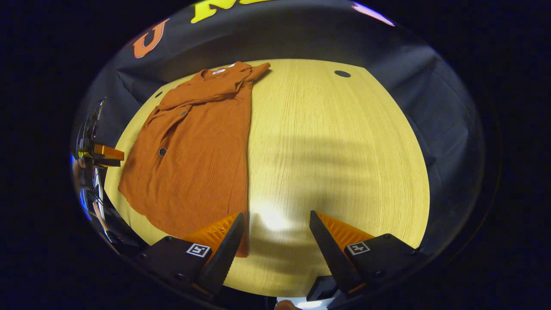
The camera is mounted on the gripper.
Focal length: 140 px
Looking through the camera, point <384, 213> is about 15cm away.
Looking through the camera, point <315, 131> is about 24cm away.
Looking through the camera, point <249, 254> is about 15cm away.
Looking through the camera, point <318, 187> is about 19cm away.
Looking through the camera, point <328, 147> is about 22cm away.
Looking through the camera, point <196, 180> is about 20cm away.
